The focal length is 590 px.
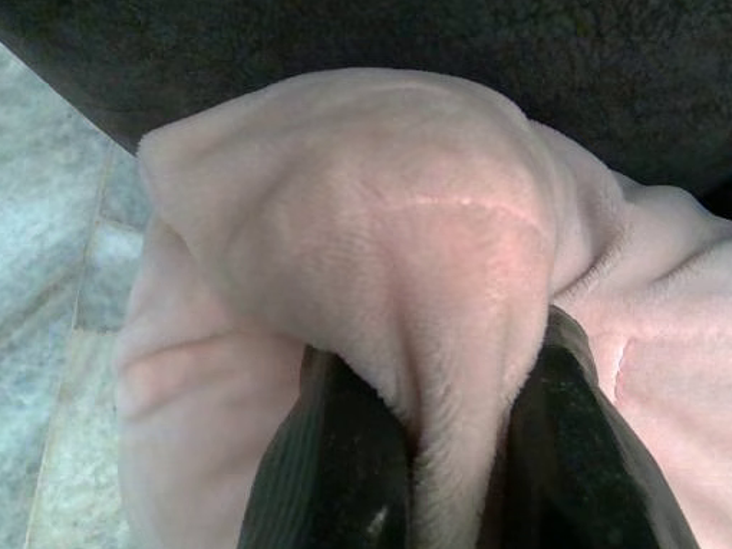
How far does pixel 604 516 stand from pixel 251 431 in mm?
68

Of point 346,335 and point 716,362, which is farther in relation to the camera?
point 716,362

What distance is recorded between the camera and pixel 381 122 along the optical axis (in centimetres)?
7.2

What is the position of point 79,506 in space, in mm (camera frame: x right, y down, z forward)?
(-176, 143, 360)

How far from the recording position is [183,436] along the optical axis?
11.2 cm

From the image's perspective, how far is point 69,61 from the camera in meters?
0.148

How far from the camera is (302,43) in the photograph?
125mm

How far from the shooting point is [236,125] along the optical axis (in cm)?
9.1

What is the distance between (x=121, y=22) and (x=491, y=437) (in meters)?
0.121

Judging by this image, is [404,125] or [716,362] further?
[716,362]

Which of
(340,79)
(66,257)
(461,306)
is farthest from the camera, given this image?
(66,257)

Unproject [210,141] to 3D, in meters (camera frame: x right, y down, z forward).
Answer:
(-0.023, -0.020, 0.089)

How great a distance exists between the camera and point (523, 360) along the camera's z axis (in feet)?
0.201

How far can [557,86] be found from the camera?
12.7 cm

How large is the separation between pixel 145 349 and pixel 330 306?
73 millimetres

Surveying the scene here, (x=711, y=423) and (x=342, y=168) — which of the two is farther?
(x=711, y=423)

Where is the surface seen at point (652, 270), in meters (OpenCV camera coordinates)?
(0.056, -0.001, 0.110)

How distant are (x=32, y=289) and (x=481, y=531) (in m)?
0.414

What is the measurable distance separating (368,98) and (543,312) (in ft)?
0.134

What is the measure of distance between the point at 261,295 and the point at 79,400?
1.184ft

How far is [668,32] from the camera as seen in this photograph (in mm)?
114

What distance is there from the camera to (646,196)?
13.2cm

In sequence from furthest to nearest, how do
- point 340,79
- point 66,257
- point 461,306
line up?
point 66,257
point 340,79
point 461,306
